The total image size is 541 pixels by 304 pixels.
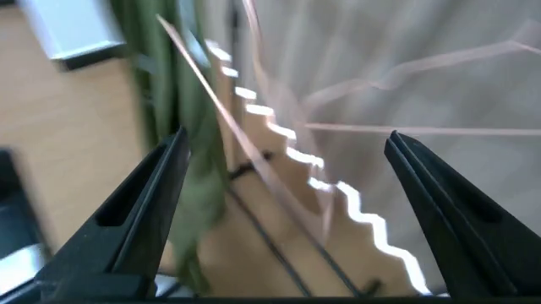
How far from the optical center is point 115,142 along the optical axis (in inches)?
51.43

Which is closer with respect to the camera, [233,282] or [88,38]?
[233,282]

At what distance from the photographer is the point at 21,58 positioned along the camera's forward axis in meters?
1.539

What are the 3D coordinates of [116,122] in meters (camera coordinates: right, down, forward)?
(-0.767, -0.151, 1.367)

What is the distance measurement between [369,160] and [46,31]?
1.704 meters

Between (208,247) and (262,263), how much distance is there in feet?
0.737

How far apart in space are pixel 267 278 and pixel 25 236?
823mm

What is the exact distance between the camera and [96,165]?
1232mm

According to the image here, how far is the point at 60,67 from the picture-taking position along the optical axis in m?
1.532

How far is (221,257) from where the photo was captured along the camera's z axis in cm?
107.4

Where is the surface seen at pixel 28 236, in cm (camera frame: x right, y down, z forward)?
(-35.9, 12.5, 40.4)

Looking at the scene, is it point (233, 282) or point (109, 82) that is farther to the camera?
point (109, 82)

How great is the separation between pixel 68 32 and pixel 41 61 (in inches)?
10.23

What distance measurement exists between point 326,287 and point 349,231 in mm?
249

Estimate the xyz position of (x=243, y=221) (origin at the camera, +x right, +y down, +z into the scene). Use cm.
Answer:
(-11.1, 28.7, 115.2)

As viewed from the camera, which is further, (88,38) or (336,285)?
(88,38)

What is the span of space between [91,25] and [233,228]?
4.532ft

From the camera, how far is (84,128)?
1.331 m

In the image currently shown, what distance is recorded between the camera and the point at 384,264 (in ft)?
3.637

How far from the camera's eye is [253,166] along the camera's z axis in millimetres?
1288

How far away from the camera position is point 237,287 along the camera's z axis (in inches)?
40.43
